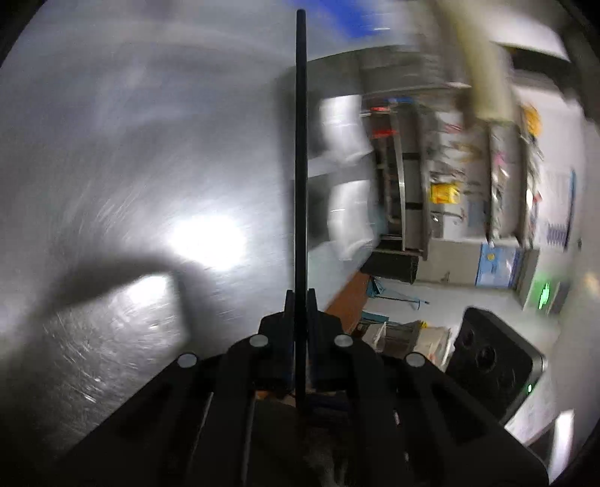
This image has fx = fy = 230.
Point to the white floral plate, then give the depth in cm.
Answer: I'd need a view that shows the white floral plate, and this one doesn't.
Distance of pixel (157, 223) from camera < 30 centimeters? (Y/N)
Answer: Y
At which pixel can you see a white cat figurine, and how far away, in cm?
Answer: I can't spot any white cat figurine.
